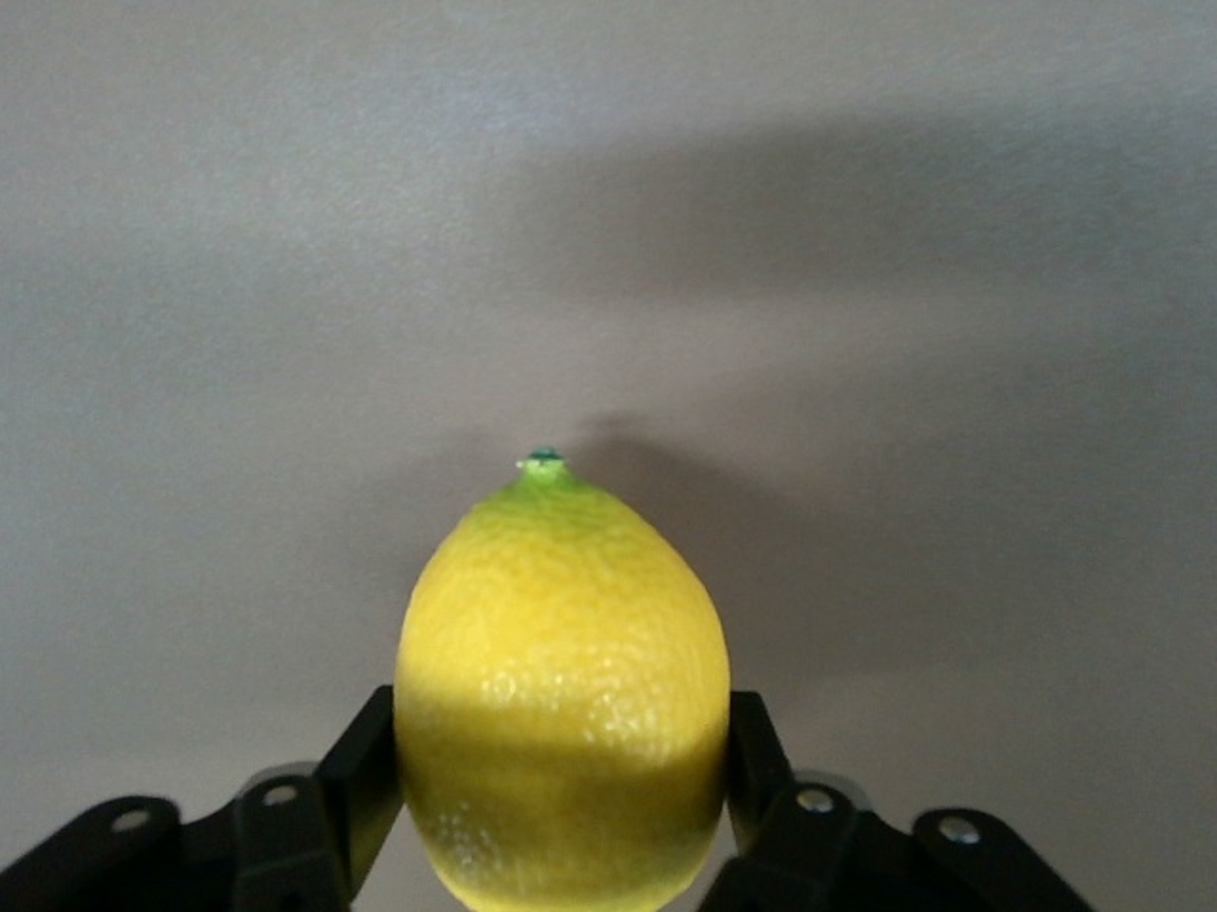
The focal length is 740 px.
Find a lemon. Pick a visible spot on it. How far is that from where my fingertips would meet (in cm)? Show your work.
Where the fingertips would meet: at (568, 742), depth ≈ 16.4 cm
Lemon: at (563, 683), depth ≈ 11.7 cm
Ahead = object depth − fingertip depth = 11.7 − 16.4 = -4.7 cm
Right of the fingertips ≈ 0.2 cm
Down from the fingertips ≈ -2.7 cm
Distance = √(ahead² + right² + down²) = √((-4.7)² + 0.2² + (-2.7)²) = 5.4 cm
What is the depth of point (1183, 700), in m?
0.183
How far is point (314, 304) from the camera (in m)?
0.167
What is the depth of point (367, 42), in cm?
14.9
